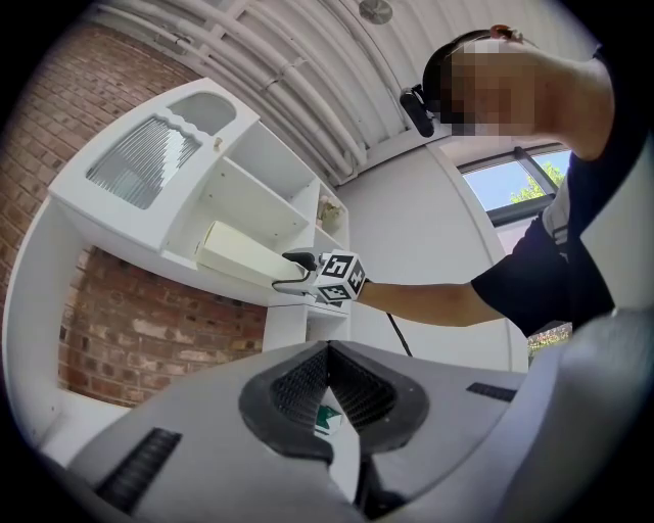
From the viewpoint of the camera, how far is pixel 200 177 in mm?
279

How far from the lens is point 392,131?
49.58 inches

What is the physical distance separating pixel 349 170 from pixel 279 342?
1465mm

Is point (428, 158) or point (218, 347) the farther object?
point (428, 158)

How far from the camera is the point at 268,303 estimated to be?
565mm

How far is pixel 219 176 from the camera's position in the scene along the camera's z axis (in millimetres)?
405

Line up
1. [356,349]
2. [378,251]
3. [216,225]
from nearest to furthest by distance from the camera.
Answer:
[356,349] → [216,225] → [378,251]

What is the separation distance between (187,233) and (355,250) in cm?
105.3

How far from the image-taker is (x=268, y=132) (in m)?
0.543

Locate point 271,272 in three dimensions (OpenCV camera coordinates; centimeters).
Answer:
(-12.3, 2.4, 32.5)

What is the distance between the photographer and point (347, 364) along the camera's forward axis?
8.4 cm

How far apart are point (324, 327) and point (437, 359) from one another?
0.620 m

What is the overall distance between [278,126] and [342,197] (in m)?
0.911

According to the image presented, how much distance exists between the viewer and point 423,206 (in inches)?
39.09

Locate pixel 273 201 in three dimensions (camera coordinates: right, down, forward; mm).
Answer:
(-197, -215, 523)

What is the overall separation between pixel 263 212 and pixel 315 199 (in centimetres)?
25.9

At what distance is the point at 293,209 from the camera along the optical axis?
0.564 meters

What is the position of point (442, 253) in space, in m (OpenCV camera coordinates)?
(0.692, -0.045, 0.811)

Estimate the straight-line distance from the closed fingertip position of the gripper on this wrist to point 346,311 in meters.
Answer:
0.603

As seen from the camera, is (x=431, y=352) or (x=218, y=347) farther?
(x=431, y=352)

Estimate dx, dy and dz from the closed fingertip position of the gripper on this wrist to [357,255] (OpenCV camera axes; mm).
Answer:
(46, -63, 175)

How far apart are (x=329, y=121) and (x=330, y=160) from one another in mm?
384

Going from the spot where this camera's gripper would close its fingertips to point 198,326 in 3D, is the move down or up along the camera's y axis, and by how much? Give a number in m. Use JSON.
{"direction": "down", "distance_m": 0.184}

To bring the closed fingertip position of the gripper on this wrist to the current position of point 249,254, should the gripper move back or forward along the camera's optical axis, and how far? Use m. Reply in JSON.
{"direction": "forward", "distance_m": 0.184}

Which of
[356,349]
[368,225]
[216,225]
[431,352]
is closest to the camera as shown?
[356,349]

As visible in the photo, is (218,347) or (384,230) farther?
(384,230)

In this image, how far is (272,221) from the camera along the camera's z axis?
0.617m
